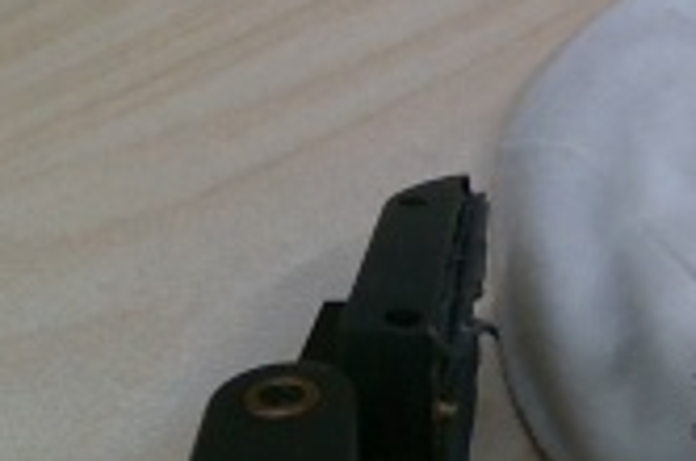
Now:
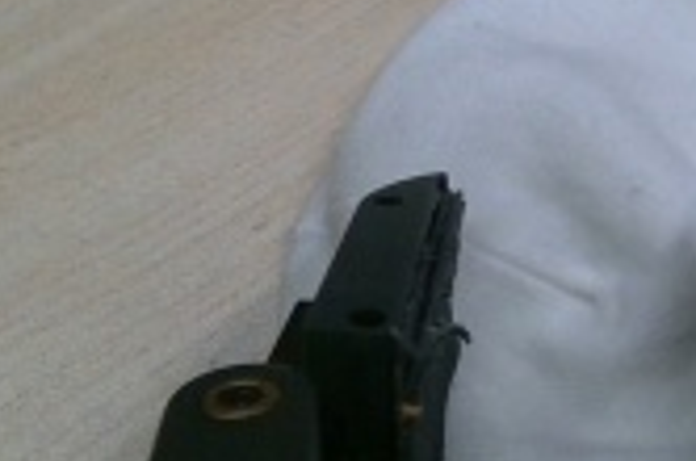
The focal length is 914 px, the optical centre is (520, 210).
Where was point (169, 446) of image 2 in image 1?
on the gripper
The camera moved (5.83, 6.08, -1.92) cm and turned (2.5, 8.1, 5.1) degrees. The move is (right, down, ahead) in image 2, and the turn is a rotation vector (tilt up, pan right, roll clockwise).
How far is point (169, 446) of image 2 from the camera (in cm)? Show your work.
In image 1: it moves with the camera, so can't triangulate
Depth by eye ≈ 6.2 cm
